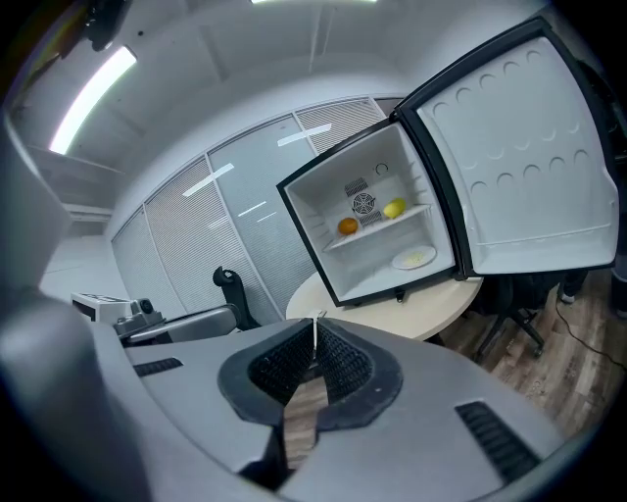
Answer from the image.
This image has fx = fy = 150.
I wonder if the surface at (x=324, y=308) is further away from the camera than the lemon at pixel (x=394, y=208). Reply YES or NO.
YES
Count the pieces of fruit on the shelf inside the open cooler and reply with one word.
Two
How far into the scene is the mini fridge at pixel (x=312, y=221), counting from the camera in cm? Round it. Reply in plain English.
From the viewpoint of this photo, the mini fridge at pixel (x=312, y=221) is 53 cm away.
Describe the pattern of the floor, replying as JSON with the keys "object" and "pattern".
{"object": "floor", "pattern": "wood-grain planks"}
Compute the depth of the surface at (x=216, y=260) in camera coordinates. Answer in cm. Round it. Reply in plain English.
Looking through the camera, the surface at (x=216, y=260) is about 149 cm away.
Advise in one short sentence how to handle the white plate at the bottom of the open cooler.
Grip it gently by the rim and keep it level while lifting it out.
